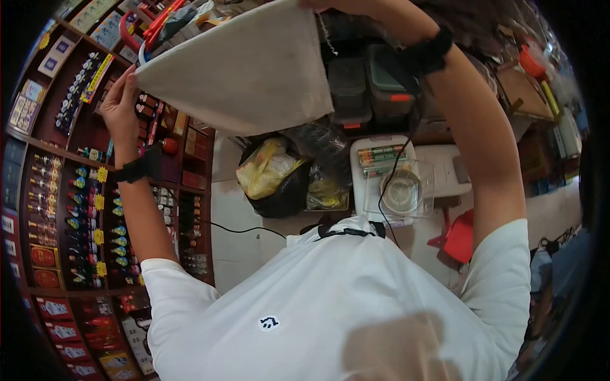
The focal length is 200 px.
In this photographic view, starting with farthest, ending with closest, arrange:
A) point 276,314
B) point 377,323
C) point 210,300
point 210,300 → point 276,314 → point 377,323

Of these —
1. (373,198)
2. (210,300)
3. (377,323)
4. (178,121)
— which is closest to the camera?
(377,323)

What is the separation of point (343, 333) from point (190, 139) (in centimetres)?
205.7

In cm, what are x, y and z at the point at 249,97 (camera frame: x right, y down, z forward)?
(-10.3, -18.1, 36.8)

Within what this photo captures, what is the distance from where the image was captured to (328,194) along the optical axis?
115.0cm

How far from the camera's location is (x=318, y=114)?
1.532ft

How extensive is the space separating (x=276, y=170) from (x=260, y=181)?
111mm

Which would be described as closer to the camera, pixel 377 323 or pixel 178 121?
pixel 377 323

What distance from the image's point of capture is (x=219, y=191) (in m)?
1.844

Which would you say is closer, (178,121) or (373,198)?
(373,198)

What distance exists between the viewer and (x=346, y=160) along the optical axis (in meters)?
1.026

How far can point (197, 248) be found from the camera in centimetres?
176.1

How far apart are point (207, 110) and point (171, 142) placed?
1.544 meters

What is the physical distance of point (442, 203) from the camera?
123.1cm

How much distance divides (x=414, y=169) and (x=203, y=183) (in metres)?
1.934

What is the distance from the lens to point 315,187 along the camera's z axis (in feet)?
3.784

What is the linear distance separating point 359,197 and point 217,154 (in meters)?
1.639

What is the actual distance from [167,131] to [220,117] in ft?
5.002

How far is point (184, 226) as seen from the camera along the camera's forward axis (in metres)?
1.629

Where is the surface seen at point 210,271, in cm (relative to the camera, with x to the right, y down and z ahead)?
(-94.3, 91.9, 178.3)

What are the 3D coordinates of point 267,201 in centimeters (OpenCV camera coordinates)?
(-19.1, 10.1, 116.8)

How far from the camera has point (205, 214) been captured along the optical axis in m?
1.829
